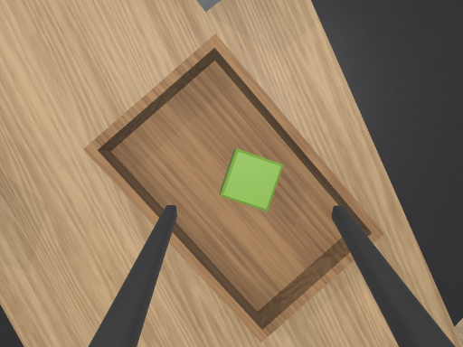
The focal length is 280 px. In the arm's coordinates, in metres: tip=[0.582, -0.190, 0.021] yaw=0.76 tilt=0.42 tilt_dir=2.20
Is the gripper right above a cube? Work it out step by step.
Cube: pixel (250, 180)
Where the gripper would land: (246, 201)
Error right in the picture ≈ 0.000 m
Error up in the picture ≈ 0.015 m
Picture right, in the arm's axes = (cos(yaw), sin(yaw)) = (cos(0.76), sin(0.76)) = (0.725, 0.689)
Picture up, in the arm's axes = (-sin(yaw), cos(yaw)) = (-0.689, 0.725)
Move = error right × picture right + error up × picture up = 0.000 × (0.725, 0.689) + 0.015 × (-0.689, 0.725) = (-0.010, 0.011) m
New position = tip + move = (0.582, -0.190) + (-0.010, 0.011) = (0.572, -0.179) m
Distance to move = √((-0.010)² + 0.011²) = 0.015 m
Lined up (within 0.02 m)? 0.015 < 0.02, so yes
